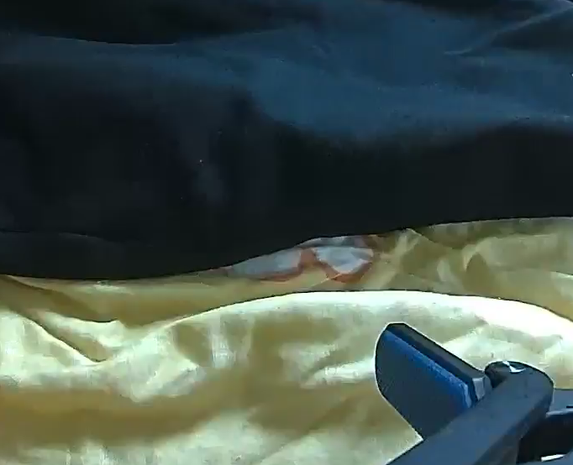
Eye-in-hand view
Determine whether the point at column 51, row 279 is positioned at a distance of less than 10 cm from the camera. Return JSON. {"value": false}
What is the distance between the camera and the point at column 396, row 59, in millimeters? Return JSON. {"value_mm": 256}
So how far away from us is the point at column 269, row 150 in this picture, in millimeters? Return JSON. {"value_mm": 203}
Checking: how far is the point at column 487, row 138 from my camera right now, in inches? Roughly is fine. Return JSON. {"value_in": 8}
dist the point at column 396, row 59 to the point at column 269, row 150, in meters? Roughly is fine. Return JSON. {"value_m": 0.09}
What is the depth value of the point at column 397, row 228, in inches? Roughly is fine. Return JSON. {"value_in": 8}
